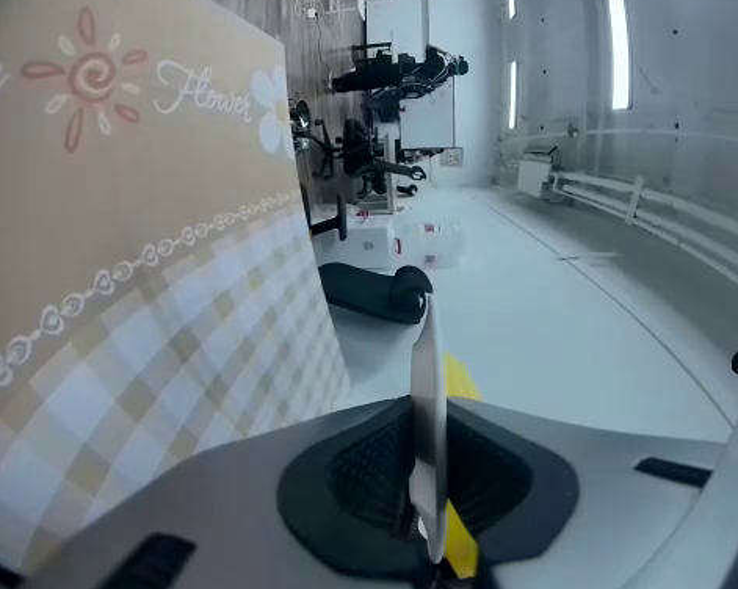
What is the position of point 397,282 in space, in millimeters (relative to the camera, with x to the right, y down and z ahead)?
(107, -45, 900)

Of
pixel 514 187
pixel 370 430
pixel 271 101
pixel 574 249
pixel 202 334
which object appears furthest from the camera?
pixel 514 187

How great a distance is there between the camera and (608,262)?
40.74 inches

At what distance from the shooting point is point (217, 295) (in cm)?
25.8

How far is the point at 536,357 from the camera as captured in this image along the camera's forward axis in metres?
0.69

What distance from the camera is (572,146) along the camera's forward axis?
4.644ft

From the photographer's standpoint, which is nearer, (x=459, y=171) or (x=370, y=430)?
(x=370, y=430)

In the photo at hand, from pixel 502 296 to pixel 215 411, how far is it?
1084 millimetres

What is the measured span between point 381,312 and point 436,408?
2.406 feet

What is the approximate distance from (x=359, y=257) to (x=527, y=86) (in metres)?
2.82

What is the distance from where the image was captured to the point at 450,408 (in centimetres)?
8.9

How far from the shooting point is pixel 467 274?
1170 mm

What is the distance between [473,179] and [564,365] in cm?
292.1

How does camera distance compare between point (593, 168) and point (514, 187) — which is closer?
point (593, 168)

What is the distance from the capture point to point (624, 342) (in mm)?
612

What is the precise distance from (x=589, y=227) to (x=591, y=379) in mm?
1719

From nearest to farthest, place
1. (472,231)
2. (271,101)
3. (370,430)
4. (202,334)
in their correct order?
1. (370,430)
2. (202,334)
3. (271,101)
4. (472,231)

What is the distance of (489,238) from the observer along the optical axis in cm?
149.3

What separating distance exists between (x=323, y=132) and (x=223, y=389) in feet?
6.62

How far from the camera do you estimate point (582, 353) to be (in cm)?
64.2

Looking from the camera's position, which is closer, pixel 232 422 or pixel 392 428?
pixel 392 428

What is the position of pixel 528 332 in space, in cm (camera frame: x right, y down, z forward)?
(60.9, 16.0, 78.2)

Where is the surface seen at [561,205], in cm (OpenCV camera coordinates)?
(194.4, -89.8, 182.4)
